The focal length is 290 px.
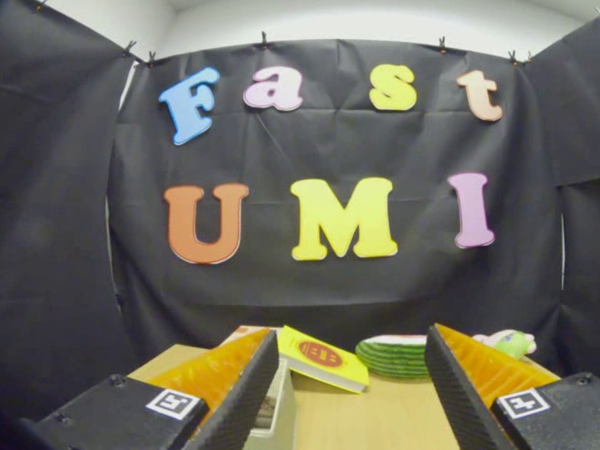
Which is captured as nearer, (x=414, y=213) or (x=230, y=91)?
(x=414, y=213)

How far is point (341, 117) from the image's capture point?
1018 mm

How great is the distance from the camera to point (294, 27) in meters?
1.10

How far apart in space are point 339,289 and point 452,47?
130.1cm

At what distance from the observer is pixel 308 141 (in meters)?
1.03

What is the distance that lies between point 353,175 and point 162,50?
1373 mm

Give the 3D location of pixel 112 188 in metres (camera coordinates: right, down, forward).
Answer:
(-0.806, -0.162, 1.034)

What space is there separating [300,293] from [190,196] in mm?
580

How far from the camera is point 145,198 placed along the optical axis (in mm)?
1055

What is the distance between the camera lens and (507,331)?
1.856 ft

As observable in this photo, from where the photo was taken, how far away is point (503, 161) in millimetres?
876

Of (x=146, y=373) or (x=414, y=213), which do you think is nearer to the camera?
(x=146, y=373)

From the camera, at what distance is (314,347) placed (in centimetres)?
73.6

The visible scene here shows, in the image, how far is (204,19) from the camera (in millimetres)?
1210

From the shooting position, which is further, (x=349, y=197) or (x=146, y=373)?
(x=349, y=197)

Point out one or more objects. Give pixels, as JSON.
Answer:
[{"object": "storage box", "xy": [271, 428]}]

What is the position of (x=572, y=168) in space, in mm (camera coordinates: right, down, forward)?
(1015, -242, 720)

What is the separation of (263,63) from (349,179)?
0.71m
